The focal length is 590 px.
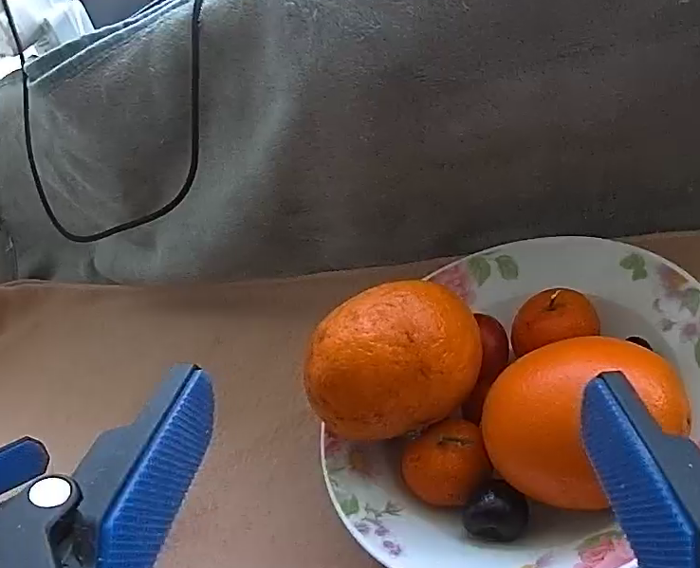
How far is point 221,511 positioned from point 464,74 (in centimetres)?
23.9

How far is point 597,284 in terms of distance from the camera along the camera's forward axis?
0.856 ft

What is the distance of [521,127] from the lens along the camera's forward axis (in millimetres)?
248

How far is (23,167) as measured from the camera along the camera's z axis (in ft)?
1.37

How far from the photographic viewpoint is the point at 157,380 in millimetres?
370

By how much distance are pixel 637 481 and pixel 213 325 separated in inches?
13.11

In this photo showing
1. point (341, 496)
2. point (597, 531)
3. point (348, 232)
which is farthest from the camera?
point (348, 232)

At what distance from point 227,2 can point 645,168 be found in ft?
0.72

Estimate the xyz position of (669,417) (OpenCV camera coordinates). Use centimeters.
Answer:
(10.2, 4.6, 16.7)

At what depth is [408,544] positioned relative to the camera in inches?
8.10

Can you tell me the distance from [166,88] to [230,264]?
0.12 metres

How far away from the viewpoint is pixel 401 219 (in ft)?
1.00

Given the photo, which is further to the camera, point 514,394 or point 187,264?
point 187,264

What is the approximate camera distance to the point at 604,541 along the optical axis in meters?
0.18

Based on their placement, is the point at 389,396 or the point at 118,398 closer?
the point at 389,396

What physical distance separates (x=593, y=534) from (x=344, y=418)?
0.10 meters

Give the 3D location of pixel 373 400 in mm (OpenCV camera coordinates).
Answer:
(8, 42, 206)

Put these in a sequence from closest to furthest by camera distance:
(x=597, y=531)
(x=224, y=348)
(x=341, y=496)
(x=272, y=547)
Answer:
1. (x=597, y=531)
2. (x=341, y=496)
3. (x=272, y=547)
4. (x=224, y=348)

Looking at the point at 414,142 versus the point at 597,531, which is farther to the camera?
the point at 414,142

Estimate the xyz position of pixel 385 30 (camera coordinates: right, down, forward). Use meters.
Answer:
(0.014, -0.107, 0.231)

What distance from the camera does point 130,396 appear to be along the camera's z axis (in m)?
0.37

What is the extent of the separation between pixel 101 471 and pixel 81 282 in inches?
17.36

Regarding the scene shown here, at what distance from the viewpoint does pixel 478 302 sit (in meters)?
0.29
